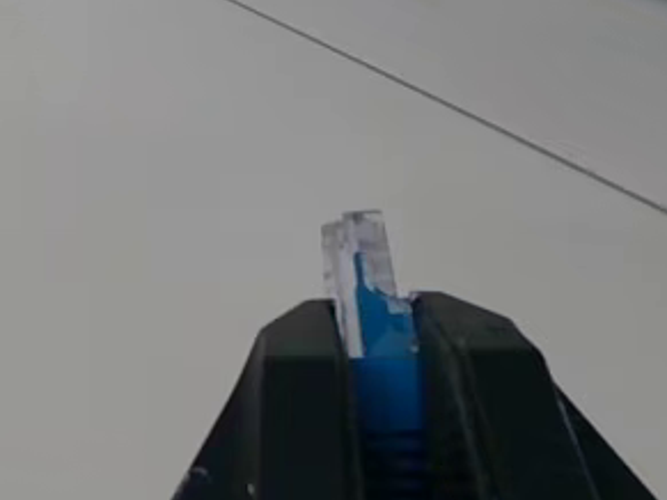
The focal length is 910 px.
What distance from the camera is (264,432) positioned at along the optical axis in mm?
69

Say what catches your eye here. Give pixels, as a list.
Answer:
- cable (367,297)

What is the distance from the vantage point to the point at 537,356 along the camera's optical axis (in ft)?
0.252

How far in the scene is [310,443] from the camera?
6.8cm

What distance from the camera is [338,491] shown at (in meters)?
0.064

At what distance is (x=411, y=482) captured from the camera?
8.1 centimetres

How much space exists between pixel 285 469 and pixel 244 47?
16.0cm

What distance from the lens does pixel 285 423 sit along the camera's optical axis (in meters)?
0.069

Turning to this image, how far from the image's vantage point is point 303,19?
222mm

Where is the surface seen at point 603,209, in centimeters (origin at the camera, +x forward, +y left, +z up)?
(18.8, -5.5, 0.8)

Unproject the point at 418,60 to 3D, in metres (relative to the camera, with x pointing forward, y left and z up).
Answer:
(0.215, -0.020, 0.045)

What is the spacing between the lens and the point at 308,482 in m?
0.065
